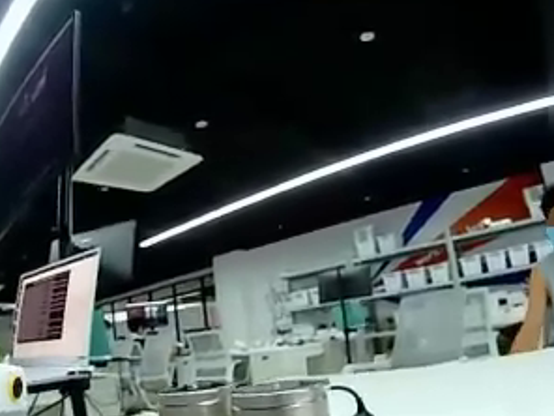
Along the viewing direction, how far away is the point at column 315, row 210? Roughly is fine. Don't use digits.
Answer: five hundred sixty centimetres
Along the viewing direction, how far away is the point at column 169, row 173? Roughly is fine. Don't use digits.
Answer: three hundred sixty-eight centimetres
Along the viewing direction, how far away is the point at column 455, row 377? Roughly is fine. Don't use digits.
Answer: seventy-four centimetres
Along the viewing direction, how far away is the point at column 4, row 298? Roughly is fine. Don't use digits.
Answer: four hundred seventy-four centimetres
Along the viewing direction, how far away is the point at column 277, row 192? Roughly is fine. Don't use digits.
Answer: four hundred sixty-seven centimetres
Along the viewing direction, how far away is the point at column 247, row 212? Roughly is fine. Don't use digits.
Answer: five hundred thirty-five centimetres
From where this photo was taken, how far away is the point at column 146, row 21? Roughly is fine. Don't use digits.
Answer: two hundred sixteen centimetres
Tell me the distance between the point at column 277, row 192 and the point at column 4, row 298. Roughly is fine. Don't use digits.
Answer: four hundred twenty-eight centimetres
